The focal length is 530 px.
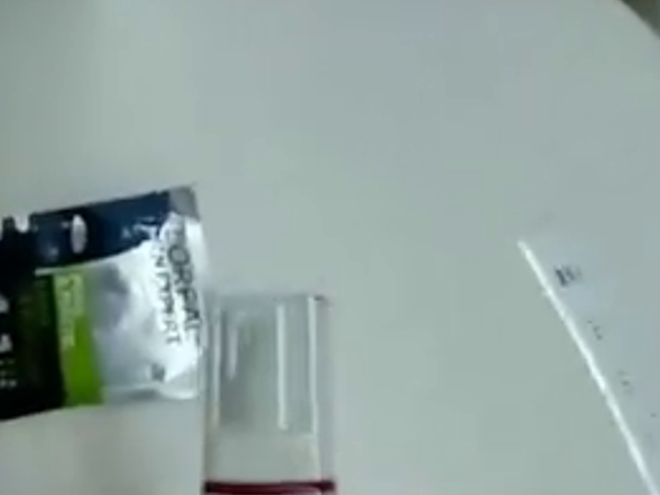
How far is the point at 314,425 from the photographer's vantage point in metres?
0.10

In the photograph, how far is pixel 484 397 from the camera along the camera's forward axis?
0.886 ft

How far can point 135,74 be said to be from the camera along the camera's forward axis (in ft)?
1.11

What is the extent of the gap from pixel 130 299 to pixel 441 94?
0.943ft

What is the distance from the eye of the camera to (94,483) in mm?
197

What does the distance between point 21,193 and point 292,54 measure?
22.5 centimetres

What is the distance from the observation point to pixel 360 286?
28.8 centimetres

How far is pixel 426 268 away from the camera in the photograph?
1.004 feet

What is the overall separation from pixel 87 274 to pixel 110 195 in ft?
0.17

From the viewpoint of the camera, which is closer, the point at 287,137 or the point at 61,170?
the point at 61,170

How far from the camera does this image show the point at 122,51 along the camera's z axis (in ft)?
1.15

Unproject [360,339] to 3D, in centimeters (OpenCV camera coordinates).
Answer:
(1.6, 4.7, 27.0)

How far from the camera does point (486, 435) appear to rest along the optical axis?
25.8cm

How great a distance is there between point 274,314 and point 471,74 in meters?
0.39

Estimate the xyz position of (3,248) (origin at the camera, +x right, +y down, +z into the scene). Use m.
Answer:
(-0.172, -0.001, 0.243)

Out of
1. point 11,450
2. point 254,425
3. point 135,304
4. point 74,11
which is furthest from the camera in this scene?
point 74,11

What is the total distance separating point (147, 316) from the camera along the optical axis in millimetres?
245

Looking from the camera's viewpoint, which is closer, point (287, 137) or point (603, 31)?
point (287, 137)

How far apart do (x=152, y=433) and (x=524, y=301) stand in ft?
0.75

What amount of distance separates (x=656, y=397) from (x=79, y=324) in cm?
35.7

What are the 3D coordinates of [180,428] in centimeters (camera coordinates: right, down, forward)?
(-6.6, 8.1, 22.2)

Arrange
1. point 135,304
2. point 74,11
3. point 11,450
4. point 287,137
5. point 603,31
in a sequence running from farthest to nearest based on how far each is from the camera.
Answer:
point 603,31 → point 74,11 → point 287,137 → point 135,304 → point 11,450

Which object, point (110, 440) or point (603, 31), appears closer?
point (110, 440)
